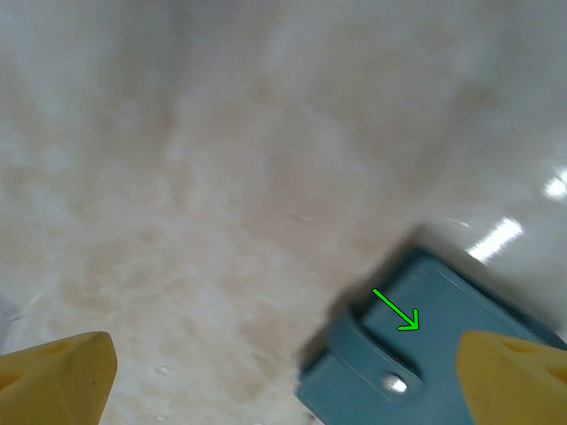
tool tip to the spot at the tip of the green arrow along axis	39 mm
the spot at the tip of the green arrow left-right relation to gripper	Right
